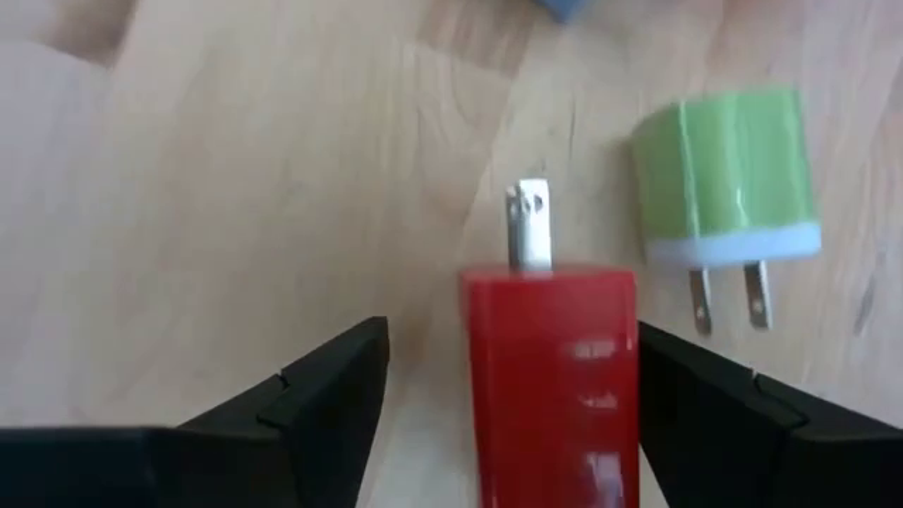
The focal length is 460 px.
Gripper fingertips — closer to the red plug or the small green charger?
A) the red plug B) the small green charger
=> A)
